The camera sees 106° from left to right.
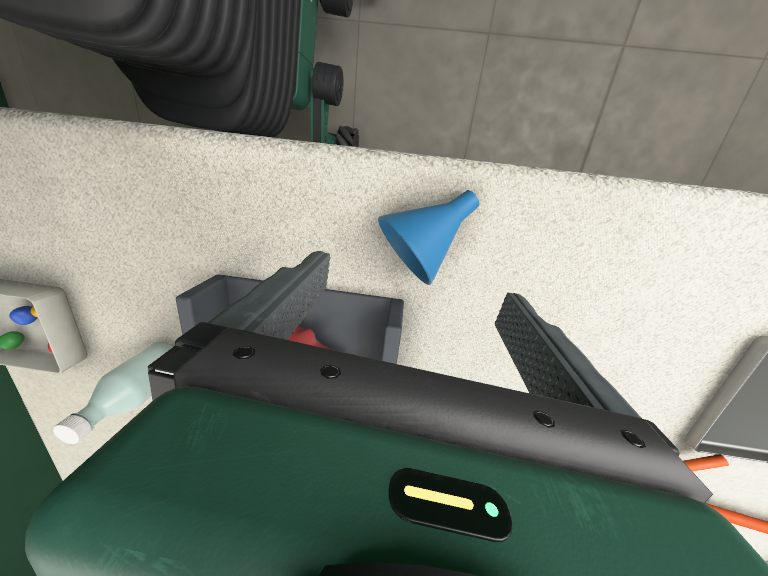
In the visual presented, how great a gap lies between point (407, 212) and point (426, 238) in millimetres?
41

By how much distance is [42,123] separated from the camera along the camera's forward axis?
375mm

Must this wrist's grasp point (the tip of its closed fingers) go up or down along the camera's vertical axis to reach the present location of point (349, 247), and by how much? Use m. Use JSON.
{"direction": "up", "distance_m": 0.056}

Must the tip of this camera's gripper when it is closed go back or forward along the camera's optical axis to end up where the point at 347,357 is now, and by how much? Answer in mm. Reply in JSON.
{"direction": "back", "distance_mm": 111}

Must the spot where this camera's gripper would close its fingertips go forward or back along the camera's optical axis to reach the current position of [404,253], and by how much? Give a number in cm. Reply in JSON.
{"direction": "forward", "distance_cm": 20.4}

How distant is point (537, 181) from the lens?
346mm

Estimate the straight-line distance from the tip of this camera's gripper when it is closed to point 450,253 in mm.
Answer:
220

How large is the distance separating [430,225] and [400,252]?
0.085 m

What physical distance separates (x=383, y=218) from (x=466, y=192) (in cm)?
10.6

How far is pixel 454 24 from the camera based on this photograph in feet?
2.911

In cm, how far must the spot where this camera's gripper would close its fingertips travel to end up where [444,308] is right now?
24.6

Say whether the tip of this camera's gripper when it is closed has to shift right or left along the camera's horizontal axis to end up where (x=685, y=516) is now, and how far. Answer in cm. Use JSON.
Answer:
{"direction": "right", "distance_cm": 3.3}

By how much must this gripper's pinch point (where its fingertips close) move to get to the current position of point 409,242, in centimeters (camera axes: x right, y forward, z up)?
(0.7, 11.1, 4.7)

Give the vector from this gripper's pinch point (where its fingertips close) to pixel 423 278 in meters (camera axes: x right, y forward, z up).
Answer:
(0.031, 0.182, 0.013)

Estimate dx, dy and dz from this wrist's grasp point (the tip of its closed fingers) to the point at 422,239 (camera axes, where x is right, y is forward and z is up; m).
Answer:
(0.021, 0.117, 0.051)

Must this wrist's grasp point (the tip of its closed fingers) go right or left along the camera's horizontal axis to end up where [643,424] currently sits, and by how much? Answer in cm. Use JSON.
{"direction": "right", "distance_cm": 4.5}

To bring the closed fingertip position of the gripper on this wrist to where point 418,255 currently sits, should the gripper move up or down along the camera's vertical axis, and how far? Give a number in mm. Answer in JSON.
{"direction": "up", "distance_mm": 34}

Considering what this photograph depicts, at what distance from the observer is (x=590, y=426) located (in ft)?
0.223

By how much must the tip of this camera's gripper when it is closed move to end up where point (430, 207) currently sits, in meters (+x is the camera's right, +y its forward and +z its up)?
(0.034, 0.146, 0.093)

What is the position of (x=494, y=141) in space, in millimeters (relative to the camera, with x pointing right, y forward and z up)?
(377, 996, 500)
